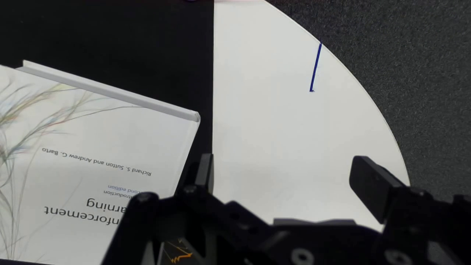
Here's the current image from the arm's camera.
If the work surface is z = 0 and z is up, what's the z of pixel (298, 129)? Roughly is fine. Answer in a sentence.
Its height is 0 mm.
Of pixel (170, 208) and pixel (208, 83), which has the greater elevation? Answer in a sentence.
Pixel (170, 208) is higher.
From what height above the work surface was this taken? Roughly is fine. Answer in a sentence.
It's 289 mm up.
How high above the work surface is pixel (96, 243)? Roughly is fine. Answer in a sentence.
It's 41 mm up.
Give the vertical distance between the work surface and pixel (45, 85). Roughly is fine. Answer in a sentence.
It's 38 mm up.
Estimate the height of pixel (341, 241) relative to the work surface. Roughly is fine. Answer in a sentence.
Its height is 234 mm.
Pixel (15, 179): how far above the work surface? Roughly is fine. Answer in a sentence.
It's 40 mm up.
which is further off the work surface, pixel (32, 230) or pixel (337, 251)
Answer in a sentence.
It's pixel (337, 251).
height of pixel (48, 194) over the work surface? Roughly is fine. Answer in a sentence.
Its height is 40 mm.
